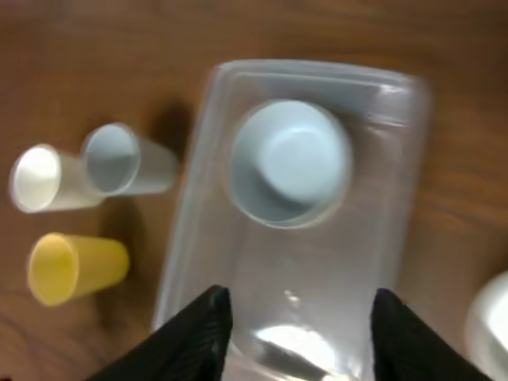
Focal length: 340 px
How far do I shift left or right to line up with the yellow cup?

left 235 millimetres

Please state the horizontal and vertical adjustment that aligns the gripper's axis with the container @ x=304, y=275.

right 6 millimetres and down 166 millimetres

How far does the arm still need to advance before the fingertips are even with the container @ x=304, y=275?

224 millimetres

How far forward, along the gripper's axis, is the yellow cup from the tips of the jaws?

224 millimetres

